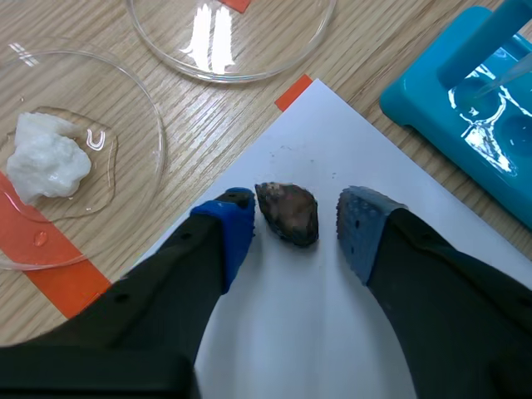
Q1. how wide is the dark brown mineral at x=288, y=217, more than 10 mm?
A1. Yes.

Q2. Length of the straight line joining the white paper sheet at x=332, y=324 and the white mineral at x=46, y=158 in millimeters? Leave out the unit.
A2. 120

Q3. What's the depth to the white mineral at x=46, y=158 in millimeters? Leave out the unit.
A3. 115

